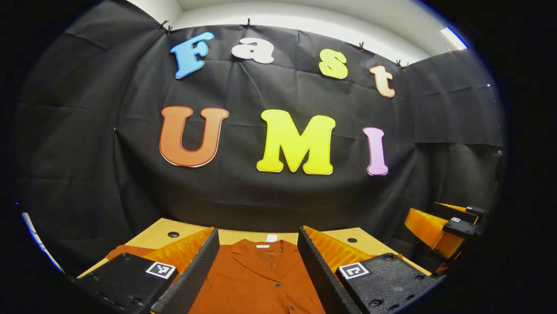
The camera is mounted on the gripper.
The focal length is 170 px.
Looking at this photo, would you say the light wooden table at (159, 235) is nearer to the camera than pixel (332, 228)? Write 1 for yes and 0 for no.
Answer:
1
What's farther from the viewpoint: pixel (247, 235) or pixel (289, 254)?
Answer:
Pixel (247, 235).
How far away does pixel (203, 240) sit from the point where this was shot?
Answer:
0.11 metres.
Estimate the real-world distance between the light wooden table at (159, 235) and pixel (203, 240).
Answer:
0.64 metres.
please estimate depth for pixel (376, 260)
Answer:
0.07 metres.
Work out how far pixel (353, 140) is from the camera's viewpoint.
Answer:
0.75 metres.
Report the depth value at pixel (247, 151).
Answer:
0.66 metres.
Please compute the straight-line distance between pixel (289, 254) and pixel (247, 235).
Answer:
0.22 metres.
